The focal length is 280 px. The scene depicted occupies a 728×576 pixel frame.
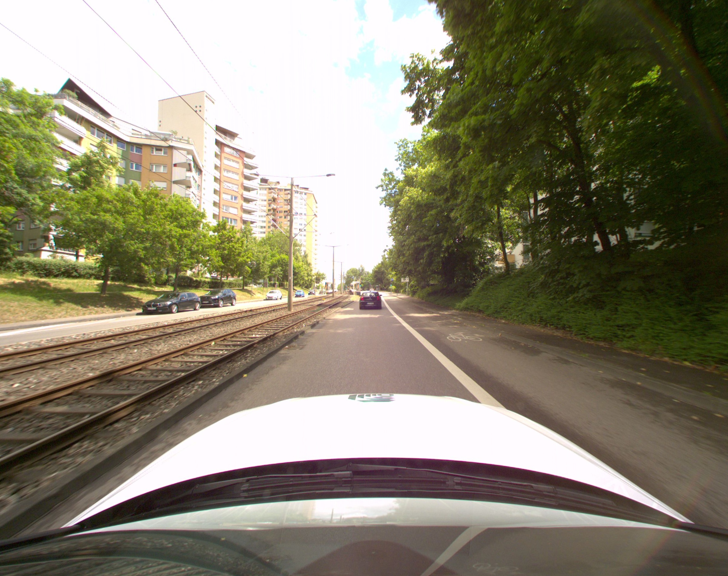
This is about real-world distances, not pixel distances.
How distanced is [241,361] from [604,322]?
358 inches

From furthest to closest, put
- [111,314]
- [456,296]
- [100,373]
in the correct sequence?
[456,296], [111,314], [100,373]

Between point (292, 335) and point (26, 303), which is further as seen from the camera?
point (26, 303)

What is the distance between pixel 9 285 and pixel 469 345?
29.0m

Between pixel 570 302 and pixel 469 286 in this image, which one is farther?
pixel 469 286

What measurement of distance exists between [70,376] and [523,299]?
13718mm

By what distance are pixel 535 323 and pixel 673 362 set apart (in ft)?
15.9

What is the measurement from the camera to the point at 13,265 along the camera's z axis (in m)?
20.8

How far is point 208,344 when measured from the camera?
8.21m

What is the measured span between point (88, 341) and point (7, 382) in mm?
4188

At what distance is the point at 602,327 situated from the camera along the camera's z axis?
7148mm

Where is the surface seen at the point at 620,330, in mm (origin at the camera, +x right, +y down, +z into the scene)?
(6306, 1034, 6808)

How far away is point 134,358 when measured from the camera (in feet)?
21.6

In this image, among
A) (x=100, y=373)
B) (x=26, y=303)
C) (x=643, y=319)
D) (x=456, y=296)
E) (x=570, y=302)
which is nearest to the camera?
(x=100, y=373)

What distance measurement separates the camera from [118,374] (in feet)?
17.1

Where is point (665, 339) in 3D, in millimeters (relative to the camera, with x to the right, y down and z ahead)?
(6178, 1043, 5669)

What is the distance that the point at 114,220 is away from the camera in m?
17.8

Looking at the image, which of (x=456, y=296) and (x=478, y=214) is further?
(x=456, y=296)

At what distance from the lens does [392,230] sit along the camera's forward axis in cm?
3696

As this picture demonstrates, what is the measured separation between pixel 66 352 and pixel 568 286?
46.7 feet

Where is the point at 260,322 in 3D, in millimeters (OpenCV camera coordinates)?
(-5038, 1670, 13745)

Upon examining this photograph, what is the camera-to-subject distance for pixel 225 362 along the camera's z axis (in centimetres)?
612

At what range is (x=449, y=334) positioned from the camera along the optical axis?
9.15 metres
